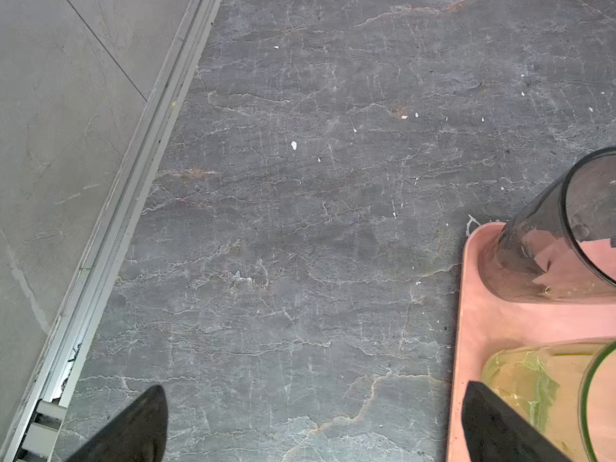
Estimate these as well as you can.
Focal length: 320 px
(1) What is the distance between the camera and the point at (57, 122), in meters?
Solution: 0.331 meters
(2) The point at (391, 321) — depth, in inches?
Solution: 11.7 inches
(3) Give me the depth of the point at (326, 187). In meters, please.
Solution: 0.341 meters
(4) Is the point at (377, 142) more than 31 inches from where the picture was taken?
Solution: No
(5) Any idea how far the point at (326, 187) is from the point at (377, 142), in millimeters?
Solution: 76 millimeters
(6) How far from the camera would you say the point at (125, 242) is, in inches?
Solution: 13.5 inches
